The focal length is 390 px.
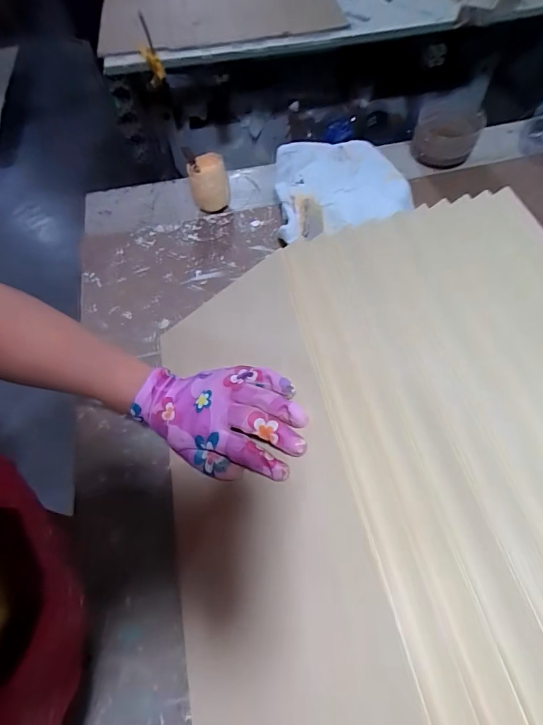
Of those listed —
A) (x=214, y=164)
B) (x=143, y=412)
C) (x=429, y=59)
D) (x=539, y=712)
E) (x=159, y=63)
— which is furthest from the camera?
(x=429, y=59)

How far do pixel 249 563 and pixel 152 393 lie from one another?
179 millimetres

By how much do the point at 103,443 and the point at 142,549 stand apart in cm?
12.7

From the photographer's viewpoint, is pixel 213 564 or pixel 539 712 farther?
pixel 213 564

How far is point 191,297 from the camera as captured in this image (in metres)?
0.54

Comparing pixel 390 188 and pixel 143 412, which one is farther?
pixel 390 188

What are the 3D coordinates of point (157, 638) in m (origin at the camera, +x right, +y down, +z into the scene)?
(-0.103, 0.249, 0.347)

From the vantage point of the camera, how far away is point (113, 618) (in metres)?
0.35

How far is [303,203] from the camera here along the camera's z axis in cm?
54.6

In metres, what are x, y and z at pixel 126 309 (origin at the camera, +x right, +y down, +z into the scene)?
(-0.203, -0.075, 0.543)

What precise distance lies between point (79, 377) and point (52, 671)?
22.5 centimetres

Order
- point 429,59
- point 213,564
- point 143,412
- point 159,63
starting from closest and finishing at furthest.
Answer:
1. point 213,564
2. point 143,412
3. point 159,63
4. point 429,59

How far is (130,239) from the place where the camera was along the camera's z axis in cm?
61.4

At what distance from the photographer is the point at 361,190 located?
24.35 inches

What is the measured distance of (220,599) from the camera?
329 mm

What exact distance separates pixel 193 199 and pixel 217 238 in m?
0.09

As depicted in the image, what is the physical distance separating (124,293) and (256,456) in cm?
36.6

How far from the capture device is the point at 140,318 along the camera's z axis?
0.54 meters

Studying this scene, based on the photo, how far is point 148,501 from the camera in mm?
404

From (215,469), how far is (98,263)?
408 millimetres

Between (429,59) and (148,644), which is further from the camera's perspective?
(429,59)

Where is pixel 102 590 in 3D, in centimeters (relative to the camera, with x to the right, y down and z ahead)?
(-16.0, 21.6, 36.6)

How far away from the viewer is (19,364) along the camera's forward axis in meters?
0.36
